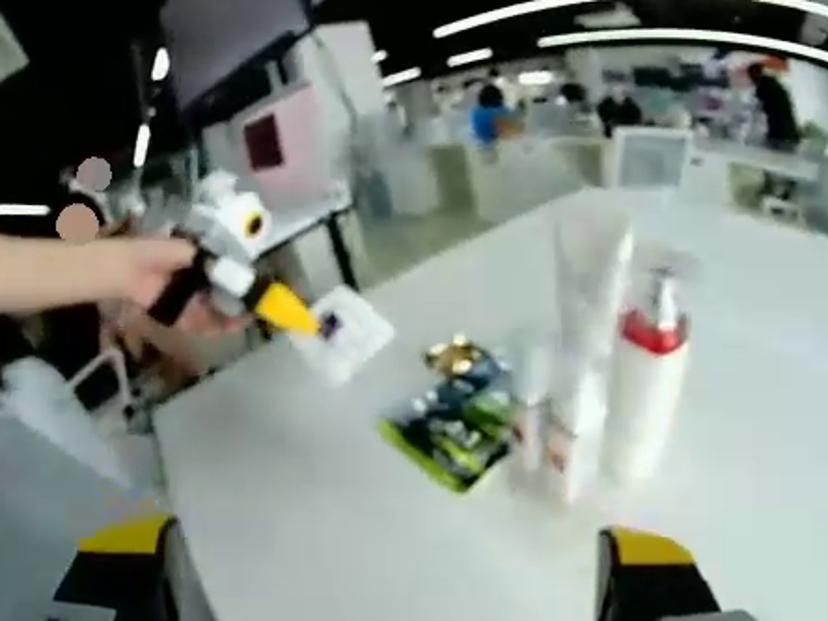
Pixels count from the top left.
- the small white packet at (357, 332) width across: 68 millimetres
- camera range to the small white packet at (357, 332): 306 millimetres
